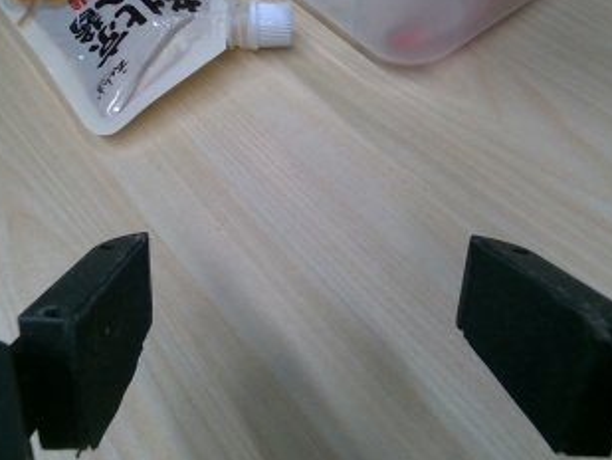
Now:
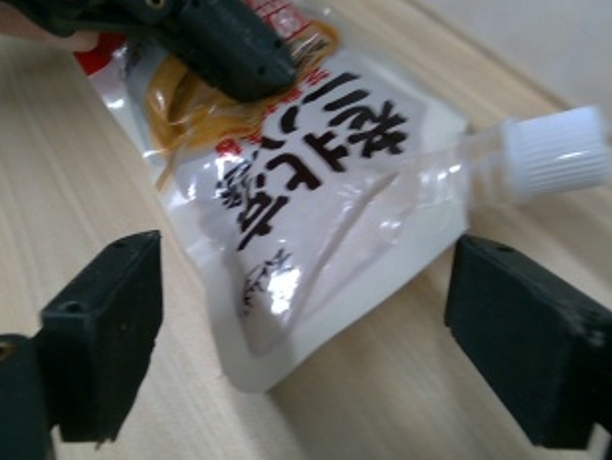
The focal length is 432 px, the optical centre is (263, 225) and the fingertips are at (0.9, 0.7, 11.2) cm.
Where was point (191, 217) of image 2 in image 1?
[49, 42]
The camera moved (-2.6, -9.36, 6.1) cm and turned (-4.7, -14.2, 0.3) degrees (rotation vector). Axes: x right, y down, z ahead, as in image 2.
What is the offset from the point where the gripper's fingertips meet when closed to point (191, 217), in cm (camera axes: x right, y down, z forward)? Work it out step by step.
In image 1: (49, 42)
Lens distortion: small
Without the rotation = (49, 42) rotated by (4.7, 14.2, -0.3) degrees = (164, 17)
Parallax in y = 17 - 217 = -200 px
Pixels from centre = 17 - 225 = -208 px
Depth = (focal length · move down - pixels from centre · move ahead) / parallax = (432 · (-9.36) - (-208) · 6.1) / (-200) = (-4043.52 - (-1268.8)) / (-200) = -2774.72 / (-200) = 13.9 cm
Right of the camera = (x - centre x) · depth / focal length = (191 - 263) · 13.9 / 432 = -2.3 cm
Down from the camera = (y - centre y) · depth / focal length = (217 - 225) · 13.9 / 432 = -0.3 cm
Offset = (right, down, depth) - fingertips = (-2.3, -0.3, 13.9) - (0.9, 0.7, 11.2) = (-3.2, -1.0, 2.7) cm
Would closing now pinch that exact spot? no
